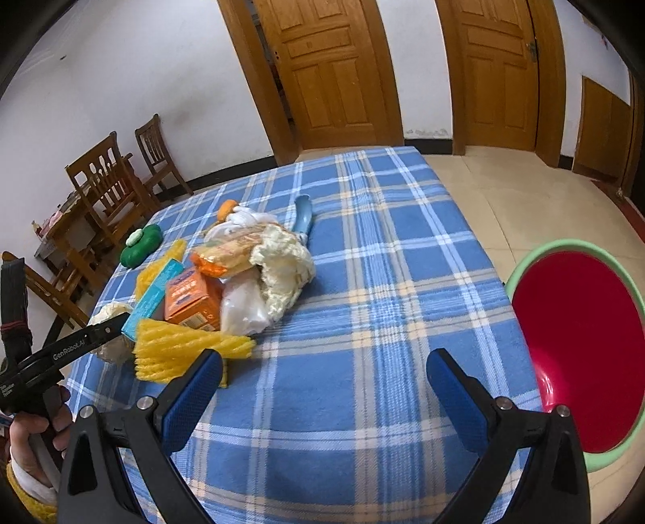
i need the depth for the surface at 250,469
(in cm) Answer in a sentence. Seen from the camera, the surface at 250,469 lies at a depth of 11.9cm.
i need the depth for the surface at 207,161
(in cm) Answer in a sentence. Seen from the camera, the surface at 207,161 lies at a depth of 186.5cm.
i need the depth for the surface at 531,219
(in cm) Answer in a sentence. Seen from the camera, the surface at 531,219 lies at a depth of 89.3cm.
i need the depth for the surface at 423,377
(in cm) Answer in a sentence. Seen from the camera, the surface at 423,377 lies at a depth of 13.5cm.
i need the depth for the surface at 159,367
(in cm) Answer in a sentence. Seen from the camera, the surface at 159,367 lies at a depth of 14.2cm.
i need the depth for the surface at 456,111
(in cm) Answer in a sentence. Seen from the camera, the surface at 456,111 lies at a depth of 118.5cm.
